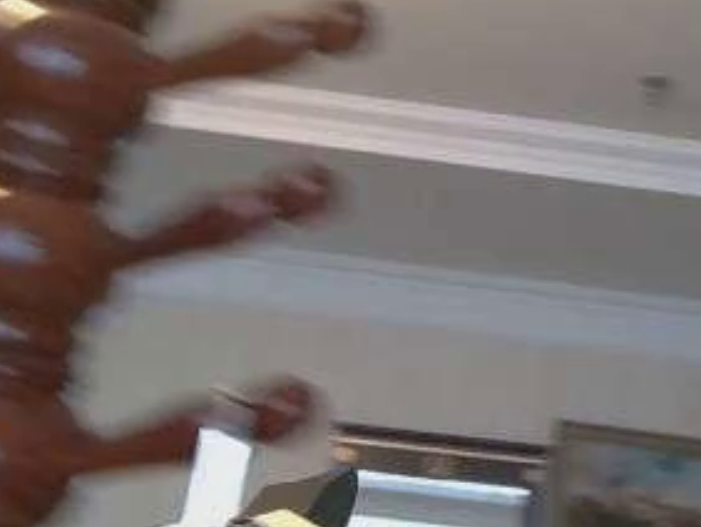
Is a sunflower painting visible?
No.
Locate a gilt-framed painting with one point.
(655, 503)
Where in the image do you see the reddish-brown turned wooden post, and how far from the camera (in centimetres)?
(8, 274), 45 centimetres
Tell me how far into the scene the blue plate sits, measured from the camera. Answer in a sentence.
No blue plate in view, so I can't say.
